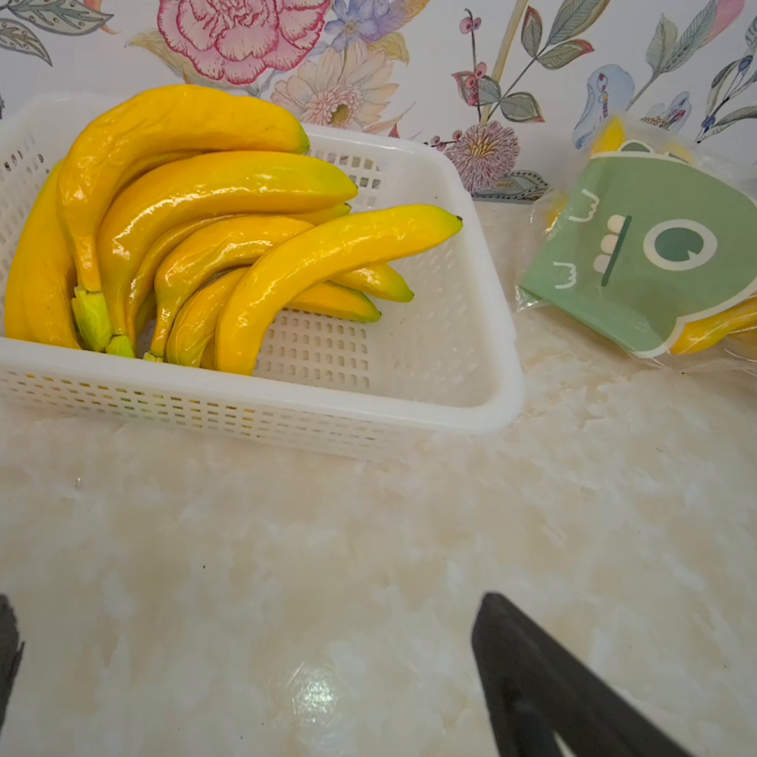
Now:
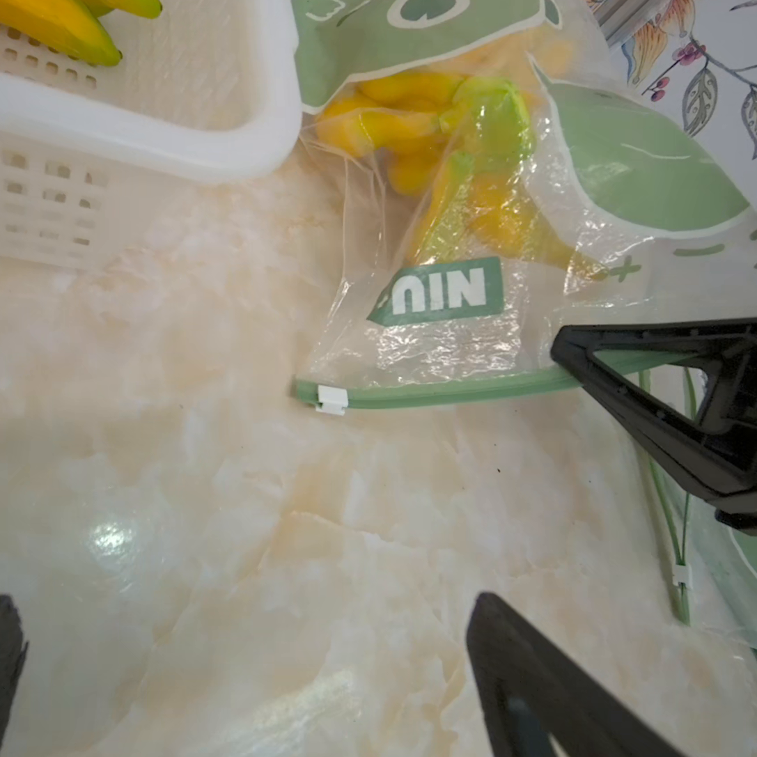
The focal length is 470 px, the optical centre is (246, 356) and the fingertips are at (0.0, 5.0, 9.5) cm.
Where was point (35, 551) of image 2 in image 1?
[361, 644]
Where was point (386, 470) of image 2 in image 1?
[629, 633]
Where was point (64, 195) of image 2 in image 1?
[358, 436]
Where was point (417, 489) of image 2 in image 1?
[668, 657]
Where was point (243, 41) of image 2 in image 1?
[480, 343]
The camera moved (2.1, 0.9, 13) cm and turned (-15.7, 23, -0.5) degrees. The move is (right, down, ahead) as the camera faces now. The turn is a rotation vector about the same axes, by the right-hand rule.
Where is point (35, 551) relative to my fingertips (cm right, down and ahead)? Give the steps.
In image 1: (361, 644)
Lens distortion: small
Corrected for the turn = (361, 644) rotated by (15.7, -23, 0.5) degrees = (165, 486)
Shift in x = 165 - 35 = 130 px
Pixels from centre = 165 - 246 = -81 px
Depth = (focal length × move right - pixels from centre × move ahead) / shift = (470 × 2.1 - (-81) × 13) / 130 = (987 - (-1053)) / 130 = 2040 / 130 = 15.7 cm
Right of the camera ≈ -7.1 cm
Down from the camera ≈ 6.1 cm
From the fingertips = (right, down, depth) - fingertips = (-7.1, 6.1, 15.7) - (0.0, 5.0, 9.5) = (-7.1, 1.1, 6.2) cm
Between the fingers? no
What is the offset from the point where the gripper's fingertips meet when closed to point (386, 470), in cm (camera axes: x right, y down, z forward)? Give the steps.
In image 1: (629, 633)
Lens distortion: small, but non-square pixels can throw off triangulation
Estimated depth ≈ 22.9 cm
Right of the camera ≈ 6.8 cm
Down from the camera ≈ 5.2 cm
From the fingertips = (right, down, depth) - fingertips = (6.8, 5.2, 22.9) - (0.0, 5.0, 9.5) = (6.8, 0.2, 13.4) cm
Between the fingers? no
